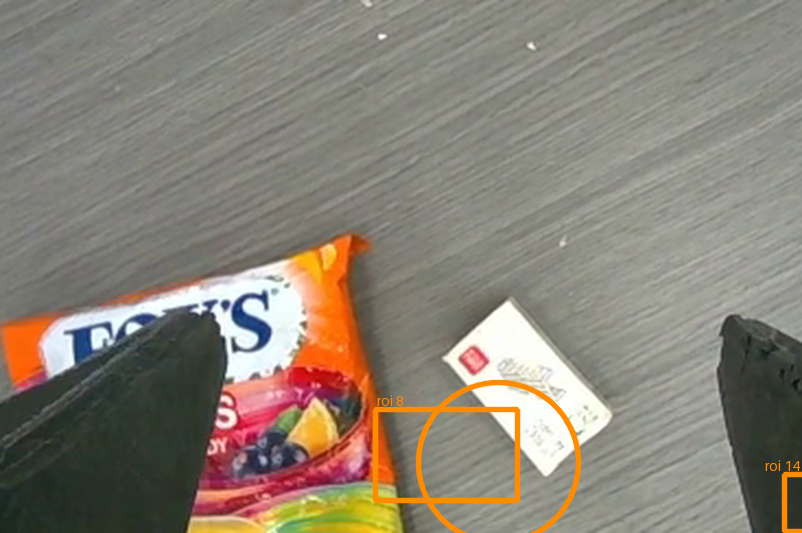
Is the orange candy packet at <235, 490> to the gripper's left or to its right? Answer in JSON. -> {"result": "left"}
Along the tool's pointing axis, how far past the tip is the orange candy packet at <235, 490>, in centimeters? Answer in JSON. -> {"result_cm": 3.3}
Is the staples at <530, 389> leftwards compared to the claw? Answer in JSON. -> {"result": false}
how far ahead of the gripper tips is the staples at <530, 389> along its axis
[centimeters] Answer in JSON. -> {"result_cm": 6.1}
